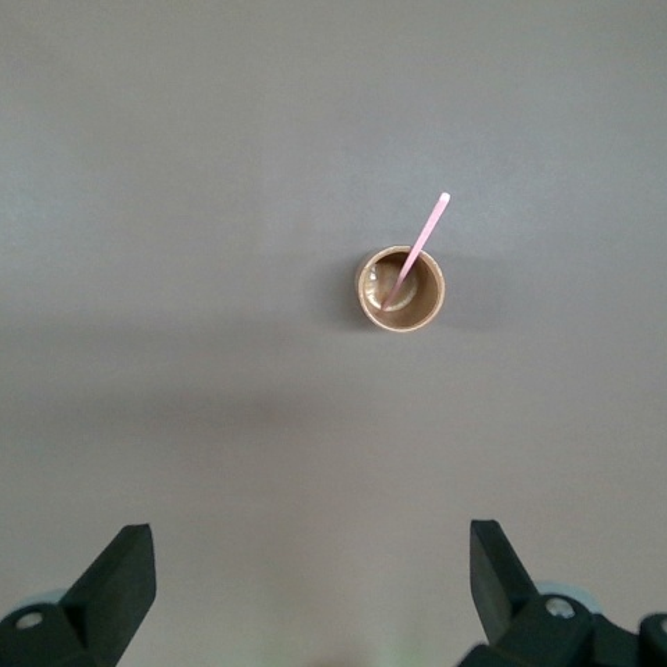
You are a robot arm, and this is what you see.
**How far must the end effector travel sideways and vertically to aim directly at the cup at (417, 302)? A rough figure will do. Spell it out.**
Right ninety millimetres, up forty-seven millimetres.

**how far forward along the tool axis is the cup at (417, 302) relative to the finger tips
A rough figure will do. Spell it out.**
Four hundred twenty-eight millimetres.

